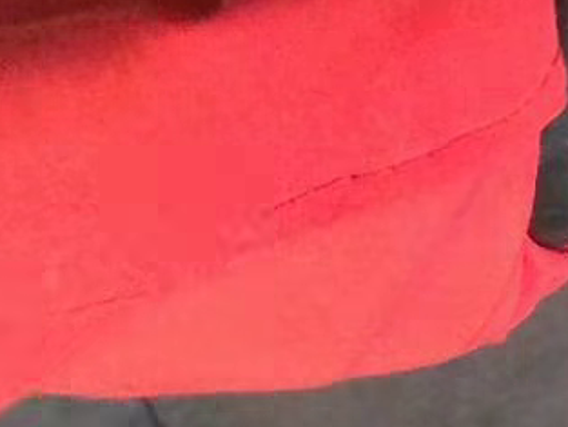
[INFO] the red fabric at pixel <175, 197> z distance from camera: 5.9 cm.
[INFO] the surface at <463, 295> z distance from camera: 7.5 cm.
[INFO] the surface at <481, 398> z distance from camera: 43.8 cm.
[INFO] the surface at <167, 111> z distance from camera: 5.7 cm.
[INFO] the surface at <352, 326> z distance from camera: 7.3 cm.
